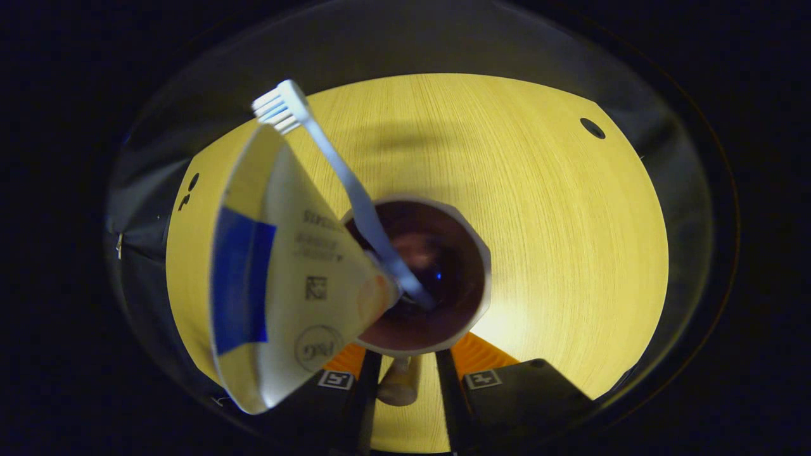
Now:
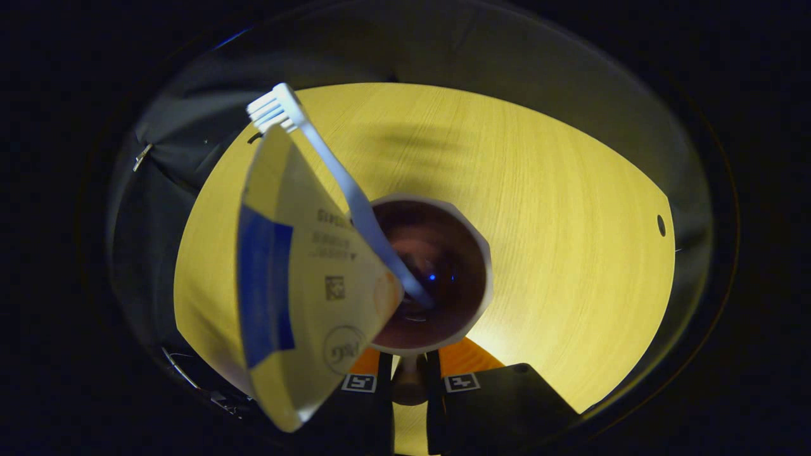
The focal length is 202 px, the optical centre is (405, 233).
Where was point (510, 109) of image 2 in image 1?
[331, 91]
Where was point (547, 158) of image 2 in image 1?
[364, 117]
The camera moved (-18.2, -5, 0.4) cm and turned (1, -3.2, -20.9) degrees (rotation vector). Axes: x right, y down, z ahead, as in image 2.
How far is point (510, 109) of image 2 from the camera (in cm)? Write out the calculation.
Same point in image 1: (331, 91)
Lens distortion: too large to triangulate
Depth ≈ 24.1 cm
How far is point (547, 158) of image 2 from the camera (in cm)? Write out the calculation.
Same point in image 1: (364, 117)
Lens distortion: too large to triangulate
Depth ≈ 21.8 cm
